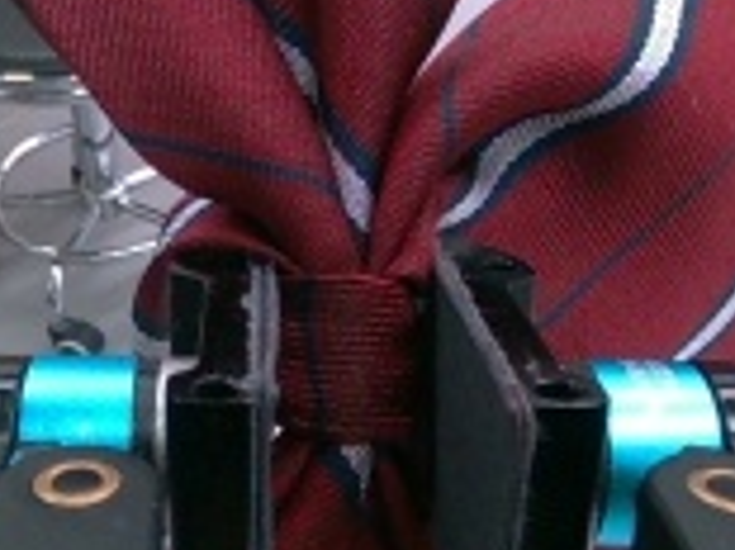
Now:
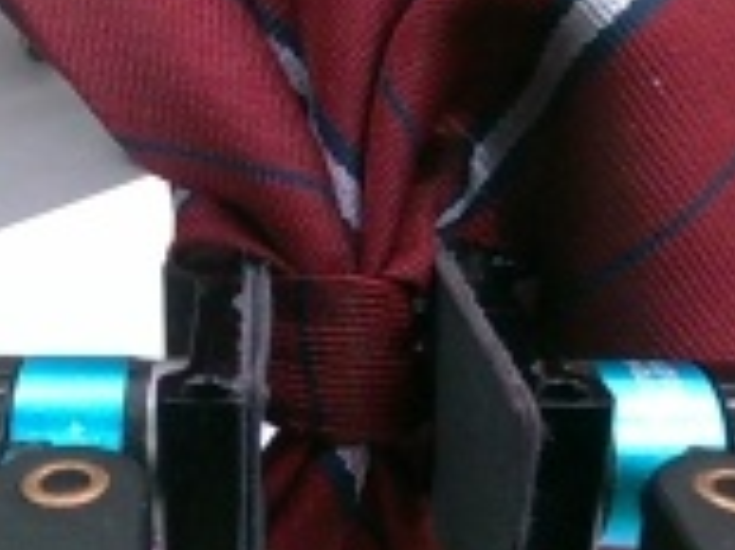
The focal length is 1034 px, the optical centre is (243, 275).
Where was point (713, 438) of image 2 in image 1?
on the gripper
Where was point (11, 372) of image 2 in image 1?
on the gripper
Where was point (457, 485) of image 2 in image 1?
on the gripper
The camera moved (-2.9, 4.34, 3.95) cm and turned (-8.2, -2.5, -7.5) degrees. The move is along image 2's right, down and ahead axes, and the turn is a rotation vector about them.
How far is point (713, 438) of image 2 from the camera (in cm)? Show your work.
In image 1: it moves with the camera, so can't triangulate
Depth by eye ≈ 7.6 cm
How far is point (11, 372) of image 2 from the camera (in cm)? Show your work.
In image 1: it moves with the camera, so can't triangulate
Depth by eye ≈ 8.9 cm
